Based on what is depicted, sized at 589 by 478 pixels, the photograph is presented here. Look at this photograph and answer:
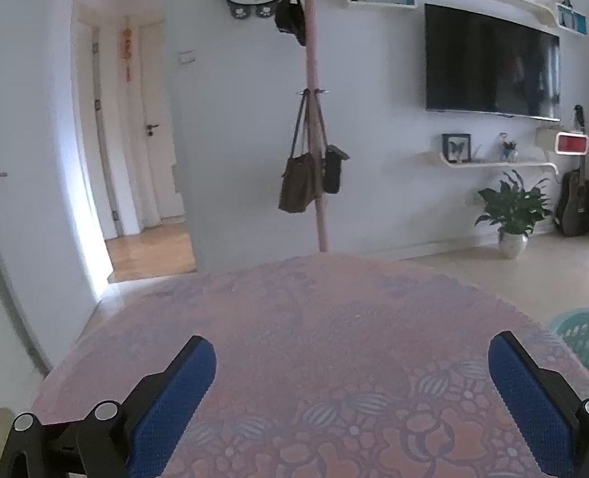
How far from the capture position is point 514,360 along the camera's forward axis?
7.7 centimetres

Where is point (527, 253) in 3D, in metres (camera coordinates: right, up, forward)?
(1.489, -0.095, 1.827)

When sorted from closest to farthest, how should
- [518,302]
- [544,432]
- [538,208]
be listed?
[544,432] < [518,302] < [538,208]

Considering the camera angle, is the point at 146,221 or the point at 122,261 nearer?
the point at 122,261

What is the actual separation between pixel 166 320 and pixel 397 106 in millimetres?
1658

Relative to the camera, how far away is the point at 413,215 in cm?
190.8

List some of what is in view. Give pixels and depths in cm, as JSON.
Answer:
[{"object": "tablecloth", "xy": [331, 337], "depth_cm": 33.9}]

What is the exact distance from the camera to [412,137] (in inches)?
68.52

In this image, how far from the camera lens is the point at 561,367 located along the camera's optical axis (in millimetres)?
228

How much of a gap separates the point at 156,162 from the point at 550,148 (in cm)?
329.4

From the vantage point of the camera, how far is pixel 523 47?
150.6cm

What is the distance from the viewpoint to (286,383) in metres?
0.29

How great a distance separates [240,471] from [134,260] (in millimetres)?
2619

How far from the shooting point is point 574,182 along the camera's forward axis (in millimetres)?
1854

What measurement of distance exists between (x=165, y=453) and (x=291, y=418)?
0.20 metres

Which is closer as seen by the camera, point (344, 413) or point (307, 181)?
point (344, 413)

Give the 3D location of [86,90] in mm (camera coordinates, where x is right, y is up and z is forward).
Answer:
(-1908, 1287, 2424)

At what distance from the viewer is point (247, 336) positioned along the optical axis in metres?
0.36
